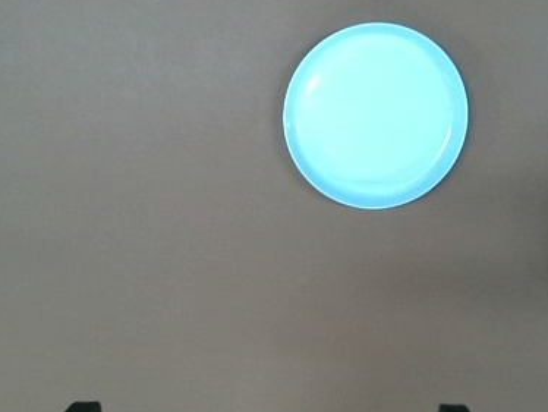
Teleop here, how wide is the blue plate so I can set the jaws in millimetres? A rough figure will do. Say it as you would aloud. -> One hundred eighty-six millimetres
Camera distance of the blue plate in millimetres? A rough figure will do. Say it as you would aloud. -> Five hundred eighty-eight millimetres
